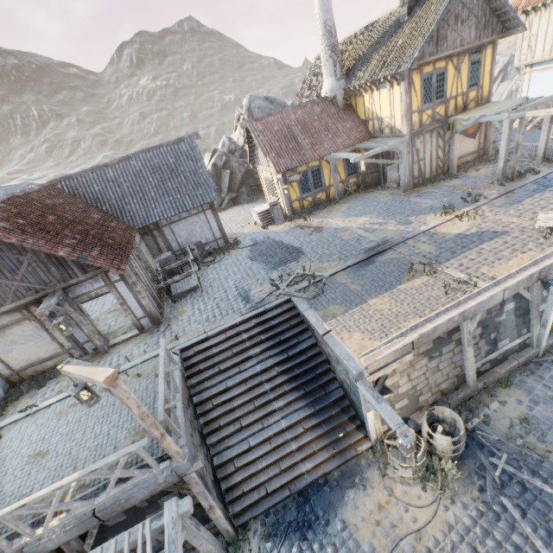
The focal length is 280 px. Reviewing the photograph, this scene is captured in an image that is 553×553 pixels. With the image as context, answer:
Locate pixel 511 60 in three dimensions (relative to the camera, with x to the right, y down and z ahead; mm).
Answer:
(37093, -34224, 43719)

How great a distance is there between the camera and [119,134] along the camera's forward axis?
66.8 meters

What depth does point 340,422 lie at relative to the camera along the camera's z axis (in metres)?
8.61

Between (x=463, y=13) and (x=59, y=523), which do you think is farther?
(x=463, y=13)

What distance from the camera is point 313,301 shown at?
32.5 ft

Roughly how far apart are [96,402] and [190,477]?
9.18 ft

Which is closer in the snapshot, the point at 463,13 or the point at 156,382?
the point at 156,382

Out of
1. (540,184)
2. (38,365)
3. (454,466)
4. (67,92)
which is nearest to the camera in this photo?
(454,466)

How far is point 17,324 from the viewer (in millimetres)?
9398

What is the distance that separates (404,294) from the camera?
8.90 m

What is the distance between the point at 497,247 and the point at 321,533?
33.7 ft

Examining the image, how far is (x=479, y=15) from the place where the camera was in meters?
13.1

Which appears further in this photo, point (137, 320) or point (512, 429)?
point (137, 320)

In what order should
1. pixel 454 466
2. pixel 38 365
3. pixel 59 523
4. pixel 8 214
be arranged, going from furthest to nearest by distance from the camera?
pixel 38 365, pixel 8 214, pixel 454 466, pixel 59 523

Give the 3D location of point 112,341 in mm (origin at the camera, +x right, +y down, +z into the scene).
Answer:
(-6477, 2581, 10938)

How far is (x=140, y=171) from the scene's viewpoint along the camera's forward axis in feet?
46.5

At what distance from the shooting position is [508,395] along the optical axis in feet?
28.2

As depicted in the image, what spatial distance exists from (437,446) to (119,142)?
249 feet

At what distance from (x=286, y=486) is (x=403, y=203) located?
13.7 m

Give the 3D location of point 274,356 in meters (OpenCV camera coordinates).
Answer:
(-0.07, 2.77, 9.59)

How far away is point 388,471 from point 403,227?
30.9 feet

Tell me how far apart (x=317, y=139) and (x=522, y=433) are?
16093mm

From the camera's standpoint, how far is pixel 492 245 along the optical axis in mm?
9688
